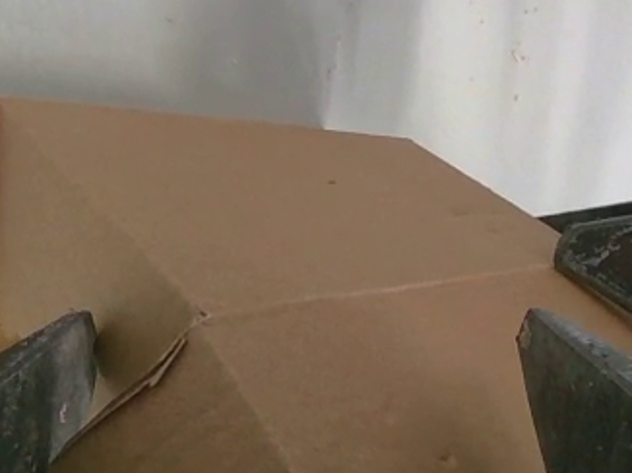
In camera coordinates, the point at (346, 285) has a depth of 15.6 centimeters.
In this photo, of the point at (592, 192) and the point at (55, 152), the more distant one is the point at (592, 192).
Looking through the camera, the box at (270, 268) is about 15.0 centimeters away.
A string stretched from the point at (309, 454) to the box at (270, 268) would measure 4.6 centimeters.
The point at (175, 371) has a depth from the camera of 12.1 centimeters.
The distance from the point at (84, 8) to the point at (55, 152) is 9.5 centimeters.
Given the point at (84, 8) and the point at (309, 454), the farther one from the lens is the point at (84, 8).
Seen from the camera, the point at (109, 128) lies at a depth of 19.2 centimeters.
